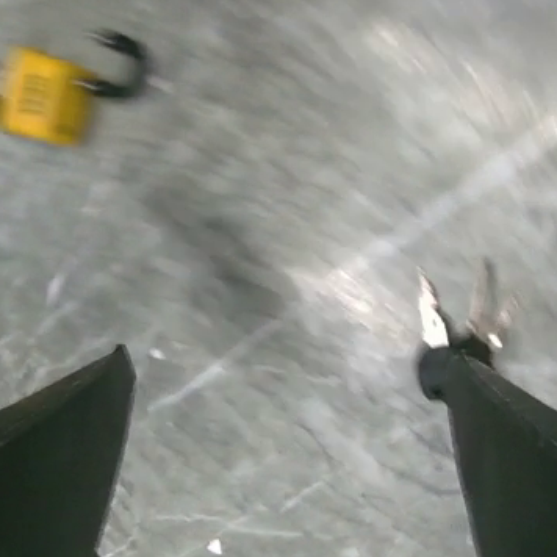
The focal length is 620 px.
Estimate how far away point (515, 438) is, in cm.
10.1
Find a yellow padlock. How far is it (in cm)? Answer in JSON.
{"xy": [41, 102], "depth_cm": 32.8}
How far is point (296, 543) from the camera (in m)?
0.30
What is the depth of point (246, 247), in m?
0.30
